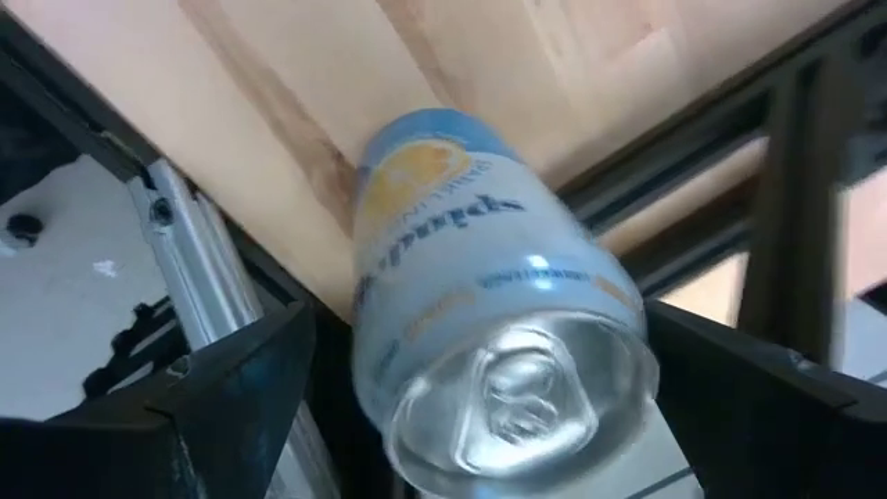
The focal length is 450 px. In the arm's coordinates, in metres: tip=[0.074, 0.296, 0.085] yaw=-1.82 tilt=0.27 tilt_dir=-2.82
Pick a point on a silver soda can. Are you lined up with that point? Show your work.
Silver soda can: pixel (506, 368)
Where the gripper would land: (485, 326)
Gap right in the picture ≈ 0.000 m
Gap up in the picture ≈ 0.004 m
Picture right, in the arm's axes = (cos(yaw), sin(yaw)) = (cos(-1.82), sin(-1.82)) = (-0.247, -0.969)
Picture up, in the arm's axes = (-sin(yaw), cos(yaw)) = (0.969, -0.247)
Move = gap right · picture right + gap up · picture up = 0.000 · (-0.247, -0.969) + 0.004 · (0.969, -0.247) = (0.004, -0.001) m
Goal = tip + move = (0.074, 0.296) + (0.004, -0.001) = (0.078, 0.295) m
Length of the move = √(0.004² + (-0.001)²) = 0.004 m
Lined up (within 0.02 m)? 0.004 < 0.02, so yes
